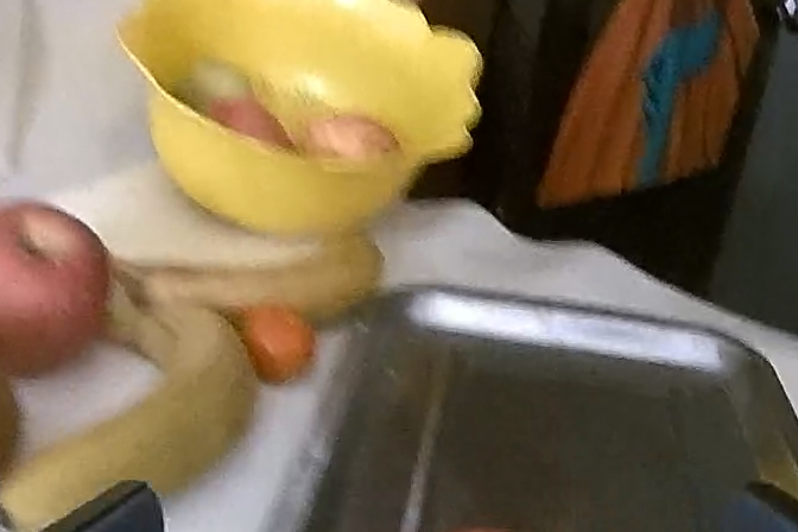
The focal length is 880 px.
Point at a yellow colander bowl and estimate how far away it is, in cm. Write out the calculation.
Position in the image: (321, 40)
Edge pixels: (150, 88), (479, 110)
Apparent size = sqrt((479 - 150)^2 + (110 - 88)^2) = 330 px
True size ≈ 20.1 cm
Distance = focal length * true size / apparent size = 880 * 20.1 / 330 = 53.6 cm
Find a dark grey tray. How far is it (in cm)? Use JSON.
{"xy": [612, 437], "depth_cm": 37.4}
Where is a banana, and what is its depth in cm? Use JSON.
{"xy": [321, 286], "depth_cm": 41.0}
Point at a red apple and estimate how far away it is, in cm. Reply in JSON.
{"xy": [24, 276], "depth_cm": 30.7}
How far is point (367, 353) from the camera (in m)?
0.39
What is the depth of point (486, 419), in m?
0.37
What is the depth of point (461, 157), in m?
0.83
